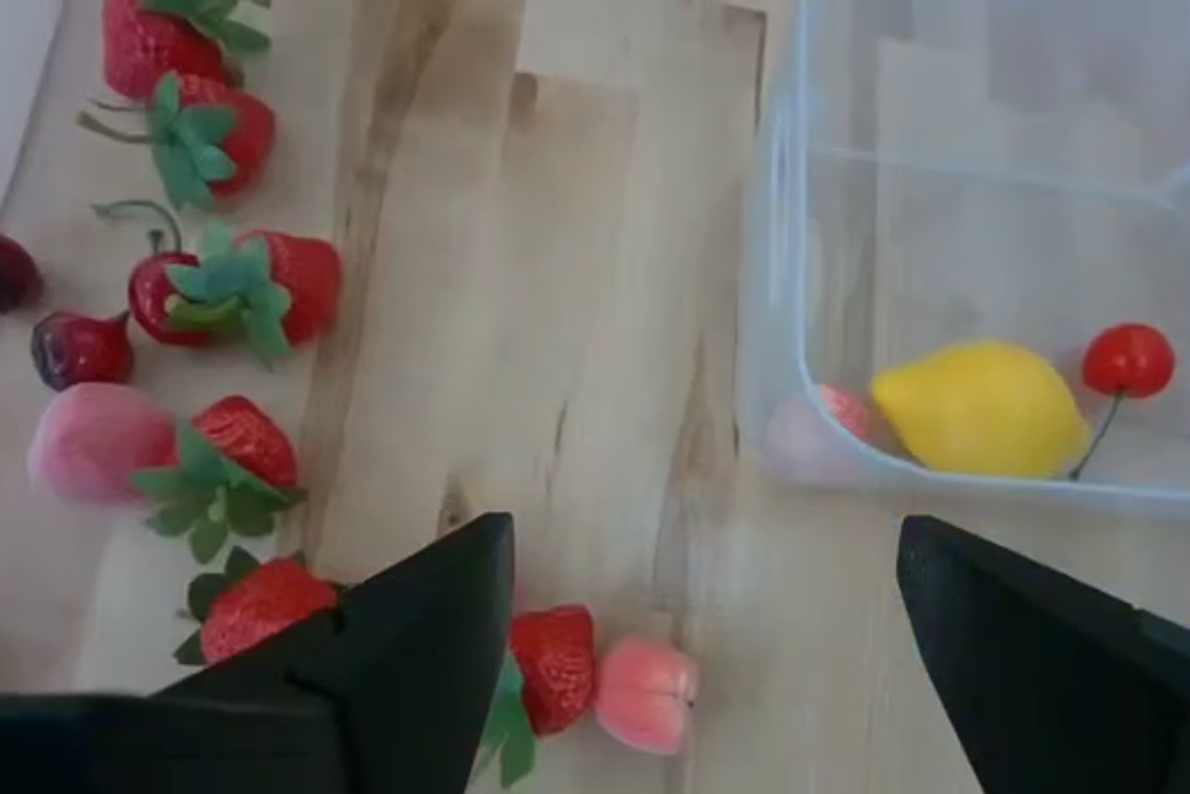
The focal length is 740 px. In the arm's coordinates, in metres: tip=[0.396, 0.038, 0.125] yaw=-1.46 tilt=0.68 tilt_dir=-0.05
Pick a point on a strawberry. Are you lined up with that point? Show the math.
Strawberry: at (551, 663)
Where the gripper would land, going straight down: (632, 602)
Error right in the picture ≈ -0.023 m
Error up in the picture ≈ -0.017 m
Picture right, in the arm's axes = (cos(yaw), sin(yaw)) = (cos(-1.46), sin(-1.46)) = (0.111, -0.994)
Picture up, in the arm's axes = (-sin(yaw), cos(yaw)) = (0.994, 0.111)
Move = error right · picture right + error up · picture up = -0.023 · (0.111, -0.994) + (-0.017) · (0.994, 0.111) = (-0.019, 0.021) m
Target = tip + move = (0.396, 0.038) + (-0.019, 0.021) = (0.377, 0.059) m
Length of the move = √((-0.019)² + 0.021²) = 0.028 m
Lined up (within 0.02 m)? 0.028 ≥ 0.02, so no
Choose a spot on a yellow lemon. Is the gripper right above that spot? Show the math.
Yellow lemon: at (979, 406)
Where the gripper would land, going straight down: (632, 602)
Error right in the picture ≈ 0.093 m
Error up in the picture ≈ 0.050 m
Picture right, in the arm's axes = (cos(yaw), sin(yaw)) = (cos(-1.46), sin(-1.46)) = (0.111, -0.994)
Picture up, in the arm's axes = (-sin(yaw), cos(yaw)) = (0.994, 0.111)
Move = error right · picture right + error up · picture up = 0.093 · (0.111, -0.994) + 0.050 · (0.994, 0.111) = (0.060, -0.087) m
Target = tip + move = (0.396, 0.038) + (0.060, -0.087) = (0.456, -0.049) m
Length of the move = √(0.060² + (-0.087)²) = 0.106 m
Lined up (within 0.02 m)? 0.106 ≥ 0.02, so no
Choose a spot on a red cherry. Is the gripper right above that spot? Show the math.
Red cherry: at (1131, 360)
Where the gripper would land, going straight down: (632, 602)
Error right in the picture ≈ 0.159 m
Error up in the picture ≈ 0.074 m
Picture right, in the arm's axes = (cos(yaw), sin(yaw)) = (cos(-1.46), sin(-1.46)) = (0.111, -0.994)
Picture up, in the arm's axes = (-sin(yaw), cos(yaw)) = (0.994, 0.111)
Move = error right · picture right + error up · picture up = 0.159 · (0.111, -0.994) + 0.074 · (0.994, 0.111) = (0.091, -0.150) m
Target = tip + move = (0.396, 0.038) + (0.091, -0.150) = (0.487, -0.112) m
Length of the move = √(0.091² + (-0.150)²) = 0.175 m
Lined up (within 0.02 m)? 0.175 ≥ 0.02, so no
